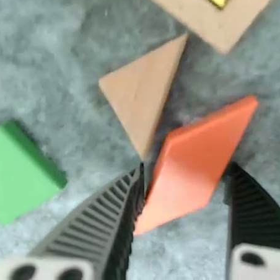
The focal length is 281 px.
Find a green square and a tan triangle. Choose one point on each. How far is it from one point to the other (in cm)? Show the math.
Green square: at (11, 171), depth ≈ 10.8 cm
Tan triangle: at (142, 91), depth ≈ 9.6 cm
Offset across the image ≈ 5.9 cm
Depth offset = 10.8 − 9.6 = 1.2 cm
Distance = √(offset across the image² + depth offset²) = √(5.9² + 1.2²) = 6.0 cm
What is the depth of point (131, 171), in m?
0.111
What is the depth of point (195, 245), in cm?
13.3
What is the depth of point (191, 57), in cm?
9.4
